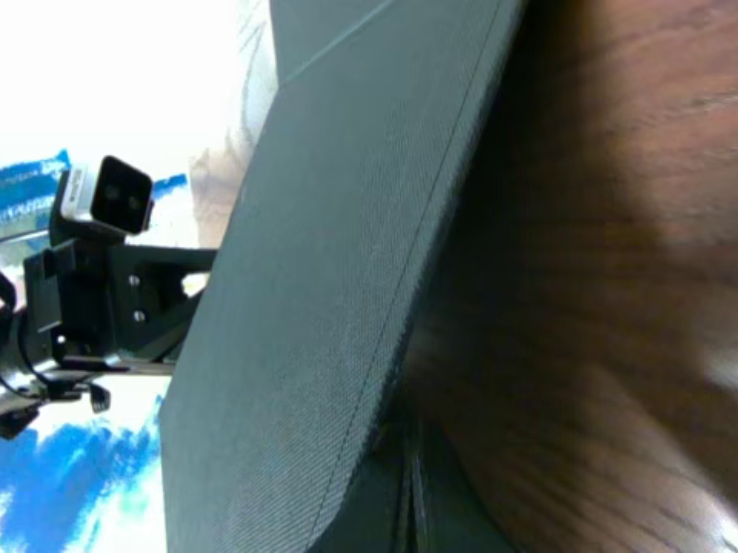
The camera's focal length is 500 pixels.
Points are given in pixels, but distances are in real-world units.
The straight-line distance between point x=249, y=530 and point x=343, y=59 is 13.9 cm.
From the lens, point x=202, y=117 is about 57.1 cm away.
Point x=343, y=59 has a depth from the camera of 16.4 cm.
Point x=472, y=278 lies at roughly 12.2 cm from the camera.
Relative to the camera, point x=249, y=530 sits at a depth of 11.0 cm.
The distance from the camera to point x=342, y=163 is 13.0 cm.
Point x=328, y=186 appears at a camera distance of 13.5 cm.
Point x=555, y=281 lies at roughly 9.6 cm from the camera.
